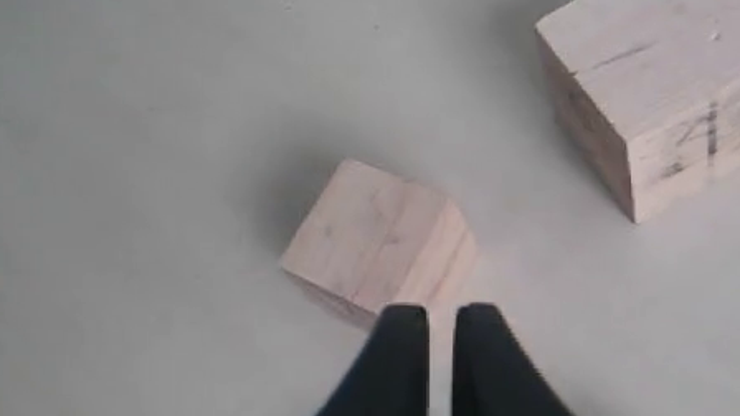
(1) Would you need to slide right to line up with the smallest cube at (382, 240)? (Y/N)
Solution: N
(2) find the forward offset of the smallest cube at (382, 240) from the fingertips along the gripper's pointing direction
[m]
Solution: 0.199 metres
